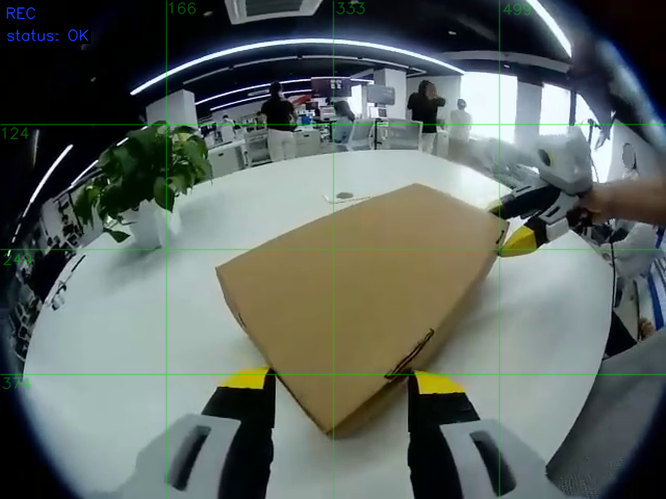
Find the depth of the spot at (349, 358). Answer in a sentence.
I'd estimate 10.1cm.

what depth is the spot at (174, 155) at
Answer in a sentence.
I'd say 32.5cm.

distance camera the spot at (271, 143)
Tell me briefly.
Close to 224.9cm.

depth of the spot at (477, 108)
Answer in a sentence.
I'd estimate 301.2cm.

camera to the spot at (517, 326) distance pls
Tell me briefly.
Estimated at 20.6cm.

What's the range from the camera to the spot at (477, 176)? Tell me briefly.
71.1cm, roughly.

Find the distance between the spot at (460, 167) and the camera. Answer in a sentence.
Its depth is about 79.6cm.

